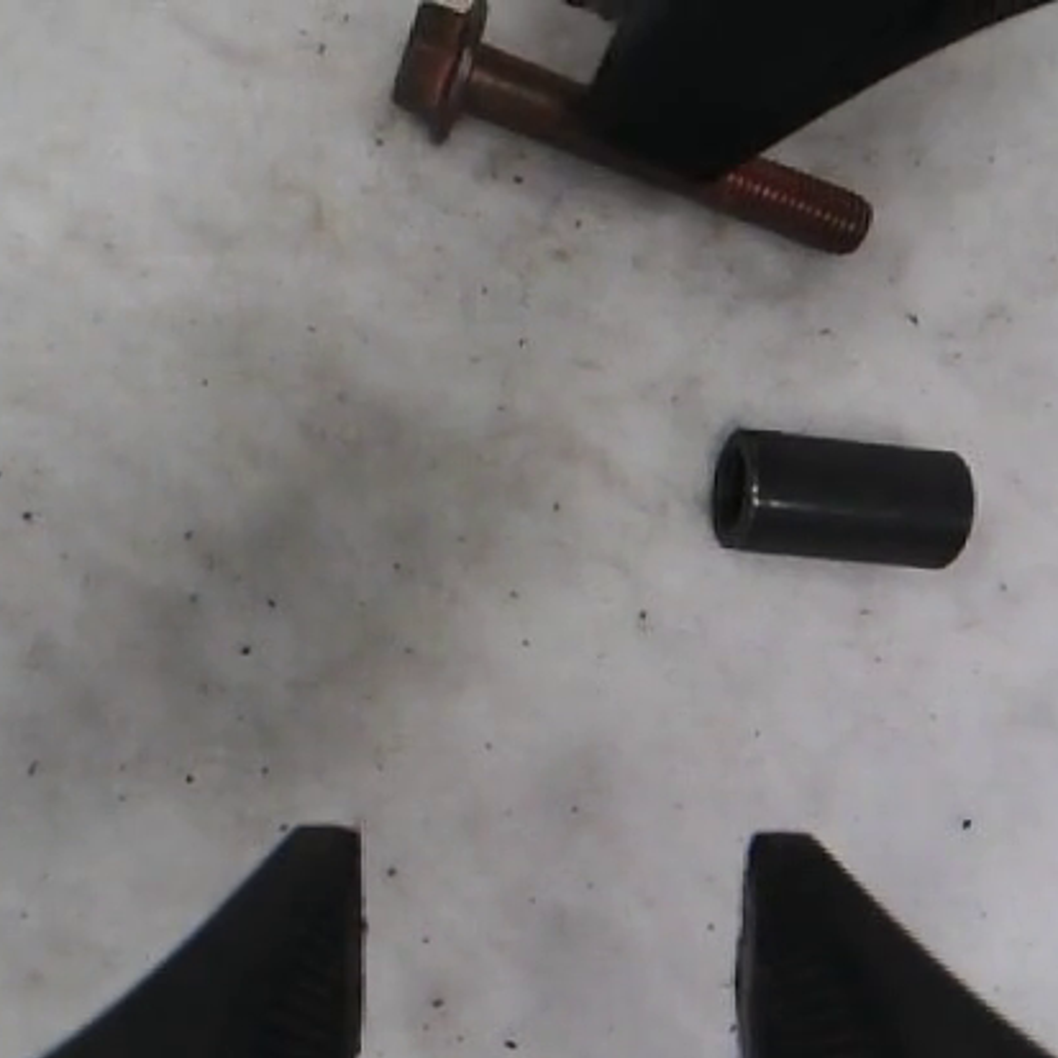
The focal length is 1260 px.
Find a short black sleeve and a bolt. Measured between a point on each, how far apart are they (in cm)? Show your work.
Short black sleeve: pixel (844, 500), depth ≈ 17.7 cm
Bolt: pixel (488, 85), depth ≈ 17.8 cm
Offset in the image plane ≈ 7.6 cm
Depth offset = 17.8 - 17.7 = 0.1 cm
Total distance = sqrt(offset in the image plane^2 + depth offset^2) = sqrt(7.6^2 + 0.1^2) = 7.6 cm
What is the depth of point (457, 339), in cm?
18.4
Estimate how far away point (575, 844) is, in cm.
17.8
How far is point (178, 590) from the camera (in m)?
0.17
